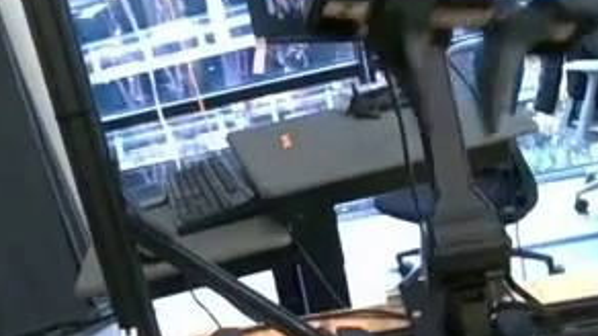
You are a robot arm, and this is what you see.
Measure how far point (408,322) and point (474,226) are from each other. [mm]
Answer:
174 mm.
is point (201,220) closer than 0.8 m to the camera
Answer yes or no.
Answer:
No.
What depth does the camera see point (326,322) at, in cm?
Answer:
88.2 cm.
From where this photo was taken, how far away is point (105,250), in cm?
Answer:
70.8 cm.
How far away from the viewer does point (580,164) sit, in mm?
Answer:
3684 mm.
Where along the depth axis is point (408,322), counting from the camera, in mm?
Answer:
796 mm.
